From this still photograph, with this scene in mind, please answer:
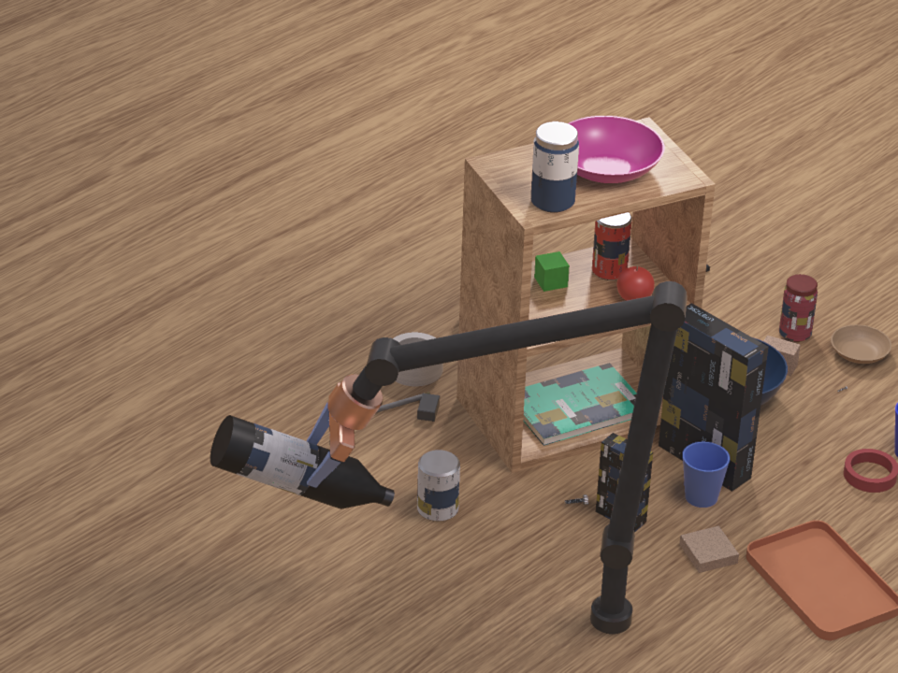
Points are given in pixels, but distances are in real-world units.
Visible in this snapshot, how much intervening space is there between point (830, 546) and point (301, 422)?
100.1cm

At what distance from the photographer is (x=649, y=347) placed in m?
3.682

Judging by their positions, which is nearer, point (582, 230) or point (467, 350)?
point (467, 350)

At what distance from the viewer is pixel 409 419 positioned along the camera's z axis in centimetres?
447.5

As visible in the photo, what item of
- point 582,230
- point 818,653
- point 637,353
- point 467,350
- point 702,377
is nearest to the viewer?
point 467,350

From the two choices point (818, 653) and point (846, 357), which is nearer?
point (818, 653)

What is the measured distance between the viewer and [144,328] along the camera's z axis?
15.366 ft

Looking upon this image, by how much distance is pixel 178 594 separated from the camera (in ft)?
13.366

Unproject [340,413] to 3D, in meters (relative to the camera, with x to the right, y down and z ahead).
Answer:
(-0.173, 0.123, 3.815)

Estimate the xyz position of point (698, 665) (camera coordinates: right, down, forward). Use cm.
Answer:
(41.4, 54.7, 396.5)

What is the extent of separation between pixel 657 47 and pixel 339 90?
30.54 inches

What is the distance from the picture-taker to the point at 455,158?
5.214 metres

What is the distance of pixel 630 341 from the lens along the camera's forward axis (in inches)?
180.91

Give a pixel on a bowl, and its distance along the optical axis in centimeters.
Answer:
(861, 343), 469.6 centimeters

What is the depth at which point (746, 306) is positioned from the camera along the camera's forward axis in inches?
188.77

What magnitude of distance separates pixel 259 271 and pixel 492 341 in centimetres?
123.4

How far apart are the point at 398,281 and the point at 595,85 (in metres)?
0.909

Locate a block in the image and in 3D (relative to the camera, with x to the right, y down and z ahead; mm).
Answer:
(551, 271), at (185, -118, 4318)

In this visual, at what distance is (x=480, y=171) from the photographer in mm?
4178
